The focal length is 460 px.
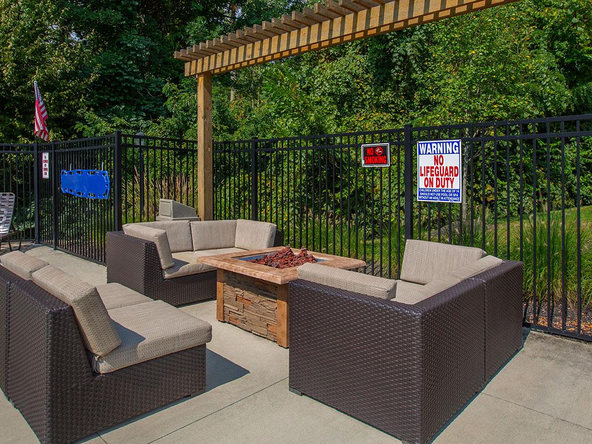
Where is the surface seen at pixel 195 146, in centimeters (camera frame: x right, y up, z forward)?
(-251, 189, 1153)

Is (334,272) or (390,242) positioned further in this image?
(390,242)

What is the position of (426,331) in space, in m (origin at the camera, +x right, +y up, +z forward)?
(0.61, -0.52, 2.17)

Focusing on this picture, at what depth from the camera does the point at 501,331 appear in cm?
307

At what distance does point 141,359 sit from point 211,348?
46.8 inches

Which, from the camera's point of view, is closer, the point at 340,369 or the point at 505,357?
the point at 340,369

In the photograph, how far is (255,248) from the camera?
581 cm

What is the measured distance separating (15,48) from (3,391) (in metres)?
11.6

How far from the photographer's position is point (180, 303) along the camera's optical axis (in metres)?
4.80

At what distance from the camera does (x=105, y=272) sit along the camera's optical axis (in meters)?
6.34

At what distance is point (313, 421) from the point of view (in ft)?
8.19

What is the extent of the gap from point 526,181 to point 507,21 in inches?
136

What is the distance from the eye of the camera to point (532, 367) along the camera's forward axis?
3214mm

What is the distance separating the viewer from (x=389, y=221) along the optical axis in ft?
15.7

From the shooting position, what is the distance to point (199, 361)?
2747mm

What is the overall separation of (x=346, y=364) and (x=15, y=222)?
35.7 feet

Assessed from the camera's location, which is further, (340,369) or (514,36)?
(514,36)

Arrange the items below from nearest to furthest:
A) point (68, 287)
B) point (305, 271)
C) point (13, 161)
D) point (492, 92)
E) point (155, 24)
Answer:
point (68, 287), point (305, 271), point (492, 92), point (13, 161), point (155, 24)

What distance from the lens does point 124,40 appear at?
14815mm

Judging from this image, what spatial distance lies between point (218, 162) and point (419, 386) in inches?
348

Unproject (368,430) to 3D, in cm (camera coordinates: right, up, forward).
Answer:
(38, -109, 241)

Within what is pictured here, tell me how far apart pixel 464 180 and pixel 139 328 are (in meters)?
3.72

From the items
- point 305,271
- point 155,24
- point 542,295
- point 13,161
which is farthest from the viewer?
point 155,24
